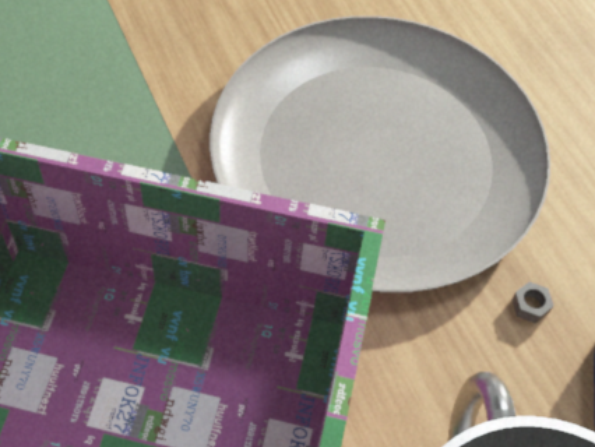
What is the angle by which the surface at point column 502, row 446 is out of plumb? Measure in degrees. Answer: 1 deg
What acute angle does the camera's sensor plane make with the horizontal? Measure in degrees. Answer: 31 deg
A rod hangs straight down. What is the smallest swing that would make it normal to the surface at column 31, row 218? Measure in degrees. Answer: 90 deg
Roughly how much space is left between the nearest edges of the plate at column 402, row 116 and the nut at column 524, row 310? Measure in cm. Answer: 1.6cm
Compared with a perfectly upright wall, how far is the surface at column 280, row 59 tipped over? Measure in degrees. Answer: 62 deg
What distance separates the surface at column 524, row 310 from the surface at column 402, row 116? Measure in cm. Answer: 12.8cm
